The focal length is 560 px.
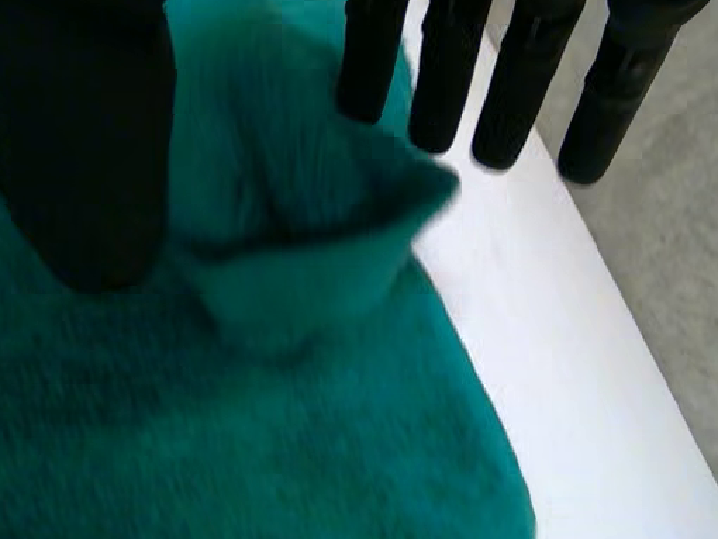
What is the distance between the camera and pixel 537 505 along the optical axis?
241 mm

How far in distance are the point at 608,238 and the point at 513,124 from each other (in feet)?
1.48

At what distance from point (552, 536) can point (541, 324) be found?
0.13 meters

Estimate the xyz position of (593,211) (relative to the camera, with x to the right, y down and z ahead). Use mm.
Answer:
(237, -58, 555)

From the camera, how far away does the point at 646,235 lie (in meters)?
0.52

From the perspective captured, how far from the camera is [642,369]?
0.47 m

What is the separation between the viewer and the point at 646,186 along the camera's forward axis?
0.52 meters

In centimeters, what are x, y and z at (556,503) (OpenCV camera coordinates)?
(9.1, 10.8, 25.4)

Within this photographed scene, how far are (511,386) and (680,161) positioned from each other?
0.36 meters

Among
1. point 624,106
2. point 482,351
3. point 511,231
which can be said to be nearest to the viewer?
point 624,106

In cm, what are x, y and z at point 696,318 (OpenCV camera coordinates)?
(30.4, 4.5, 49.3)

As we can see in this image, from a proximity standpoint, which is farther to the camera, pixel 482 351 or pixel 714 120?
pixel 714 120

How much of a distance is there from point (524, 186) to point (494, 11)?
291 millimetres

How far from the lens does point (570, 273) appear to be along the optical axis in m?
0.43

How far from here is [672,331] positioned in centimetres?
50.5

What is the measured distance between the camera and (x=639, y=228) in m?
0.53

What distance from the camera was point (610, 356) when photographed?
1.355ft

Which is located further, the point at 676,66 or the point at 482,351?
the point at 676,66

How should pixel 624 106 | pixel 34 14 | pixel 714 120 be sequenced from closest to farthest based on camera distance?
pixel 34 14, pixel 624 106, pixel 714 120

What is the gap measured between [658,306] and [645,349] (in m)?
0.04

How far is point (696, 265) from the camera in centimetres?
49.4

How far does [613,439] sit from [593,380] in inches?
1.54
